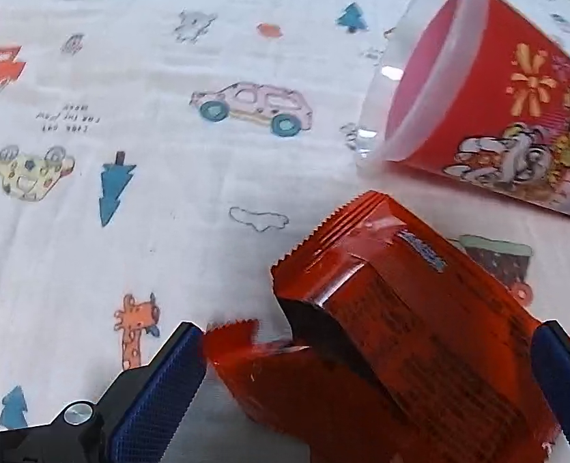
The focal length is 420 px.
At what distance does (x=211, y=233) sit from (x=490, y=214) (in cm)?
11.7

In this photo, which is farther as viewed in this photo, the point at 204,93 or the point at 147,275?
the point at 204,93

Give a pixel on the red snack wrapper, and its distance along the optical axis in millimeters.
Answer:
(408, 374), 112 millimeters

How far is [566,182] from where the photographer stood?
5.19 inches

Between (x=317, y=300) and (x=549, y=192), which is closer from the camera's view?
(x=317, y=300)

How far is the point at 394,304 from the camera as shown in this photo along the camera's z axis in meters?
0.12

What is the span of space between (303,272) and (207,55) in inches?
5.08

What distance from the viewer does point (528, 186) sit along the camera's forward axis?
0.14m

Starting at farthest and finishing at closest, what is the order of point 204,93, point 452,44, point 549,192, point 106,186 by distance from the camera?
point 204,93
point 106,186
point 549,192
point 452,44

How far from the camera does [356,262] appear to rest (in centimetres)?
12.5

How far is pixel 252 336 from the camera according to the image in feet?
0.45

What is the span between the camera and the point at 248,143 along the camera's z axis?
17.3 cm

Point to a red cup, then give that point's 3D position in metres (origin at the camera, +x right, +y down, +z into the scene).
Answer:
[510, 118], at (0.071, -0.036, 0.116)

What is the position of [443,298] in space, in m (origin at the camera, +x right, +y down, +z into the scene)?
(0.048, 0.021, 0.123)

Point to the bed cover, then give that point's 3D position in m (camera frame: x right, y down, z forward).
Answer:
[176,224], at (-0.041, -0.002, 0.155)

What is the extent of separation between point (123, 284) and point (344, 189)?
9.3 cm

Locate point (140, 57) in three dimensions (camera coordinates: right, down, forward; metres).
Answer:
(-0.076, -0.086, 0.192)

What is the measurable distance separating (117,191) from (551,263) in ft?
0.61

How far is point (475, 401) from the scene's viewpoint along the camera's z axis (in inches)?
4.25

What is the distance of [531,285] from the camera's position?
0.15 meters
